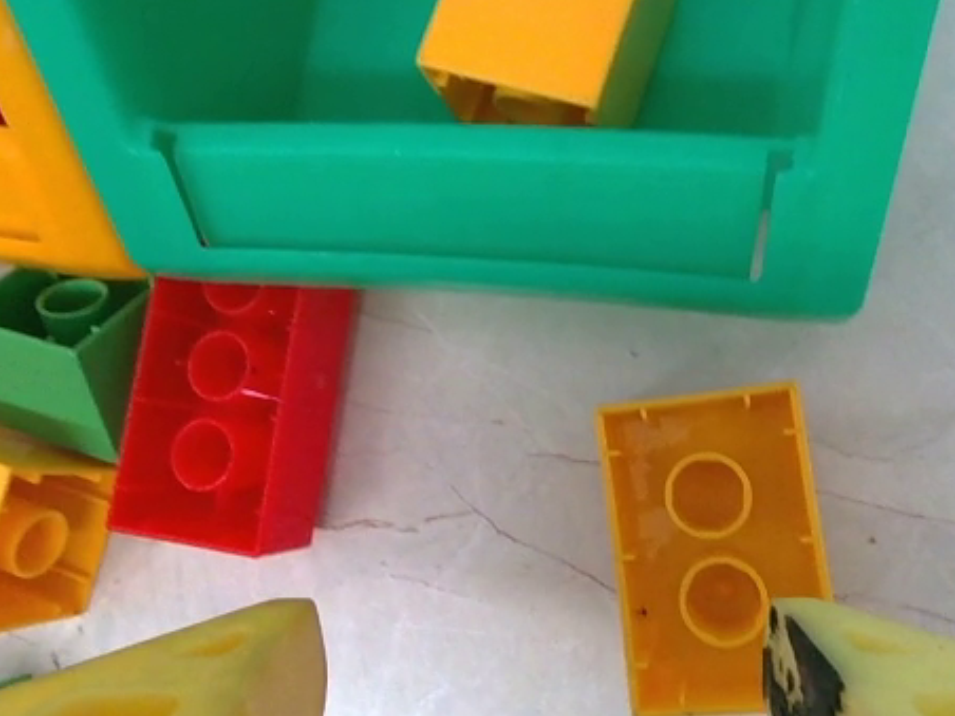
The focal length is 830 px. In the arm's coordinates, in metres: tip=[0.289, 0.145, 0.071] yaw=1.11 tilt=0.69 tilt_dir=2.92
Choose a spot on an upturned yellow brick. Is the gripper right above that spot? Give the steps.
Upturned yellow brick: pixel (708, 539)
Going straight down, the gripper lands at: (606, 591)
Error right in the picture ≈ 0.019 m
Error up in the picture ≈ 0.009 m
Picture right, in the arm's axes = (cos(yaw), sin(yaw)) = (cos(1.11), sin(1.11)) = (0.445, 0.896)
Picture up, in the arm's axes = (-sin(yaw), cos(yaw)) = (-0.896, 0.445)
Move = error right · picture right + error up · picture up = 0.019 · (0.445, 0.896) + 0.009 · (-0.896, 0.445) = (0.000, 0.021) m
New position = tip + move = (0.289, 0.145) + (0.000, 0.021) = (0.289, 0.166) m
Distance to move = √(0.000² + 0.021²) = 0.021 m
Lined up (within 0.02 m)? 0.021 ≥ 0.02, so no
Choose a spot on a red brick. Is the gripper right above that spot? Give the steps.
Red brick: pixel (222, 412)
Going straight down, the gripper lands at: (606, 591)
Error right in the picture ≈ -0.066 m
Error up in the picture ≈ 0.032 m
Picture right, in the arm's axes = (cos(yaw), sin(yaw)) = (cos(1.11), sin(1.11)) = (0.445, 0.896)
Picture up, in the arm's axes = (-sin(yaw), cos(yaw)) = (-0.896, 0.445)
Move = error right · picture right + error up · picture up = -0.066 · (0.445, 0.896) + 0.032 · (-0.896, 0.445) = (-0.058, -0.045) m
New position = tip + move = (0.289, 0.145) + (-0.058, -0.045) = (0.231, 0.100) m
Distance to move = √((-0.058)² + (-0.045)²) = 0.073 m
Lined up (within 0.02 m)? 0.073 ≥ 0.02, so no
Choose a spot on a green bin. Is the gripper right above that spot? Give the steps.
Green bin: pixel (497, 201)
Going straight down, the gripper lands at: (606, 591)
Error right in the picture ≈ -0.009 m
Error up in the picture ≈ 0.059 m
Picture right, in the arm's axes = (cos(yaw), sin(yaw)) = (cos(1.11), sin(1.11)) = (0.445, 0.896)
Picture up, in the arm's axes = (-sin(yaw), cos(yaw)) = (-0.896, 0.445)
Move = error right · picture right + error up · picture up = -0.009 · (0.445, 0.896) + 0.059 · (-0.896, 0.445) = (-0.057, 0.018) m
New position = tip + move = (0.289, 0.145) + (-0.057, 0.018) = (0.232, 0.163) m
Distance to move = √((-0.057)² + 0.018²) = 0.060 m
Lined up (within 0.02 m)? 0.060 ≥ 0.02, so no
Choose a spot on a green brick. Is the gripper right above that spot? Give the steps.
Green brick: pixel (43, 347)
Going straight down, the gripper lands at: (606, 591)
Error right in the picture ≈ -0.096 m
Error up in the picture ≈ 0.044 m
Picture right, in the arm's axes = (cos(yaw), sin(yaw)) = (cos(1.11), sin(1.11)) = (0.445, 0.896)
Picture up, in the arm's axes = (-sin(yaw), cos(yaw)) = (-0.896, 0.445)
Move = error right · picture right + error up · picture up = -0.096 · (0.445, 0.896) + 0.044 · (-0.896, 0.445) = (-0.082, -0.066) m
New position = tip + move = (0.289, 0.145) + (-0.082, -0.066) = (0.207, 0.079) m
Distance to move = √((-0.082)² + (-0.066)²) = 0.105 m
Lined up (within 0.02 m)? 0.105 ≥ 0.02, so no
